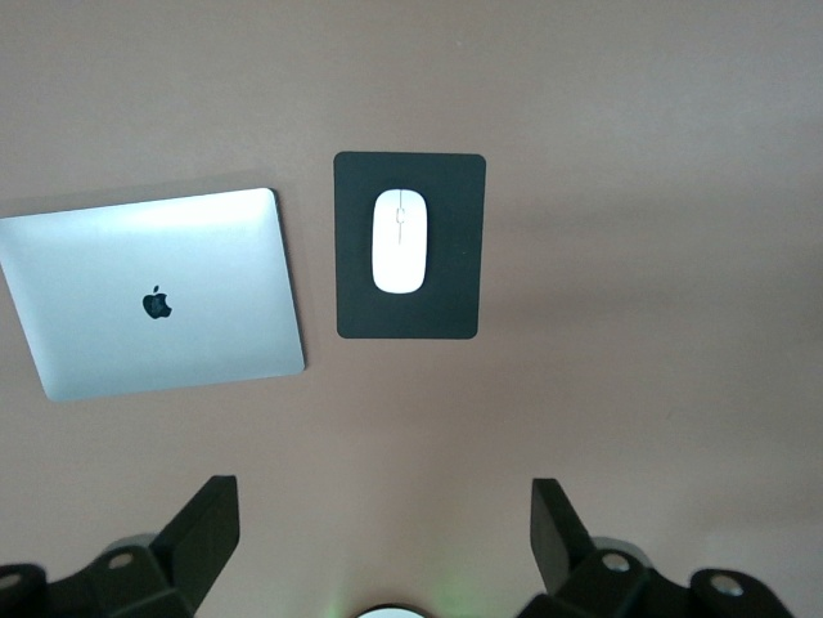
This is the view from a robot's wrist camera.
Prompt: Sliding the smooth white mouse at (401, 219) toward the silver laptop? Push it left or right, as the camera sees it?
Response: left

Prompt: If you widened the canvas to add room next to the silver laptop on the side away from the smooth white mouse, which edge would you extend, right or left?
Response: left

